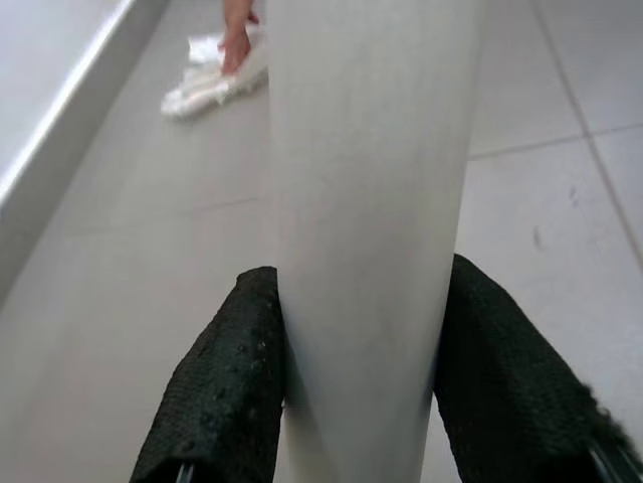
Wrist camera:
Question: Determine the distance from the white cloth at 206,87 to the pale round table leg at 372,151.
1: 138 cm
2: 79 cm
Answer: 2: 79 cm

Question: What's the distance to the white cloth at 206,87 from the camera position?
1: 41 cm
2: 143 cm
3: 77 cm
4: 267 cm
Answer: 3: 77 cm

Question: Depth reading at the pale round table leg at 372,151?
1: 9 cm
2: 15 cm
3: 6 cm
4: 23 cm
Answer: 3: 6 cm

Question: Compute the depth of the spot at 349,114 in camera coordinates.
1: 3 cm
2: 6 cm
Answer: 2: 6 cm

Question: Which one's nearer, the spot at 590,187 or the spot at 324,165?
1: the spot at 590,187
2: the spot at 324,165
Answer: 2: the spot at 324,165

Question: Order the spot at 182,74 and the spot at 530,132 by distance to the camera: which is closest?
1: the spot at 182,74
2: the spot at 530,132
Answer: 2: the spot at 530,132

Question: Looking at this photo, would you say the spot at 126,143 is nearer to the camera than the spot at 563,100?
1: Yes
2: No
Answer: 2: No

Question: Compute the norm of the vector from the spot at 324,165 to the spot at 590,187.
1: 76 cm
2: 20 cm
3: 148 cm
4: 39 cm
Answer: 4: 39 cm

